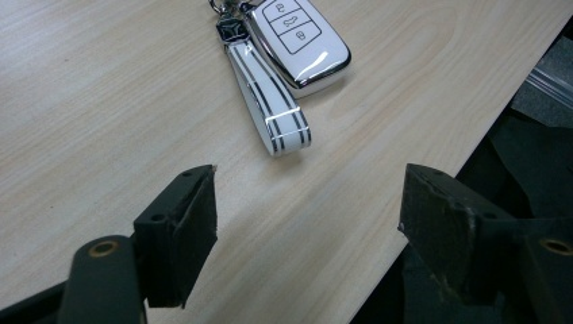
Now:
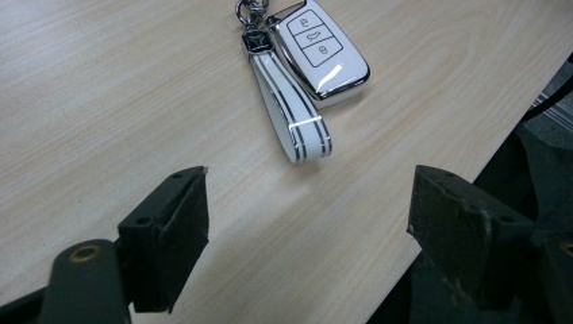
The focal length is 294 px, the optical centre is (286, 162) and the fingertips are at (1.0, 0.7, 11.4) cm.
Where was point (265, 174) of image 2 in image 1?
[245, 169]
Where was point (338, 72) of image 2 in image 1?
[319, 58]
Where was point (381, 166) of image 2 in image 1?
[366, 154]
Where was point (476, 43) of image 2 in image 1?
[464, 20]
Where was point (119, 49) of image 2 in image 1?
[89, 46]
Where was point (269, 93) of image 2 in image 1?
[246, 85]
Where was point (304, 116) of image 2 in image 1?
[282, 108]
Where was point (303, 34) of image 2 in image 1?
[279, 20]
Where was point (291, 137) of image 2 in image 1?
[268, 130]
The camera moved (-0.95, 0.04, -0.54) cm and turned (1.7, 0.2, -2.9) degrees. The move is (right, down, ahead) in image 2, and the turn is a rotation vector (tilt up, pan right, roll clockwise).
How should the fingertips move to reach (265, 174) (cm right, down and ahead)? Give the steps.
Match in image 1: (245, 169)
Lens distortion: small
Without the rotation = (245, 169) rotated by (-1.7, -0.2, 2.9) degrees = (243, 176)
Shift in x = 243 - 265 = -22 px
Pixels from centre = 243 - 286 = -43 px
Depth = (focal length * move right - pixels from centre * move ahead) / shift = (294 * (-0.95) - (-43) * (-0.54)) / (-22) = (-279.3 - 23.22) / (-22) = -302.52 / (-22) = 13.8 cm
Right of the camera = (x - centre x) * depth / focal length = (265 - 286) * 13.8 / 294 = -1.0 cm
Down from the camera = (y - centre y) * depth / focal length = (174 - 162) * 13.8 / 294 = 0.6 cm
From the fingertips = (right, down, depth) - fingertips = (-1.0, 0.6, 13.8) - (1.0, 0.7, 11.4) = (-2.0, -0.1, 2.4) cm
Between the fingers? no
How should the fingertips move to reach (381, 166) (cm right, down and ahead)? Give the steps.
Match in image 1: (366, 154)
Lens distortion: small
Without the rotation = (366, 154) rotated by (-1.7, -0.2, 2.9) degrees = (365, 167)
Shift in x = 365 - 381 = -16 px
Pixels from centre = 365 - 286 = 79 px
Depth = (focal length * move right - pixels from centre * move ahead) / shift = (294 * (-0.95) - 79 * (-0.54)) / (-16) = (-279.3 - (-42.66)) / (-16) = -236.64 / (-16) = 14.8 cm
Right of the camera = (x - centre x) * depth / focal length = (381 - 286) * 14.8 / 294 = 4.8 cm
Down from the camera = (y - centre y) * depth / focal length = (166 - 162) * 14.8 / 294 = 0.2 cm
From the fingertips = (right, down, depth) - fingertips = (4.8, 0.2, 14.8) - (1.0, 0.7, 11.4) = (3.8, -0.5, 3.4) cm
Between the fingers? no
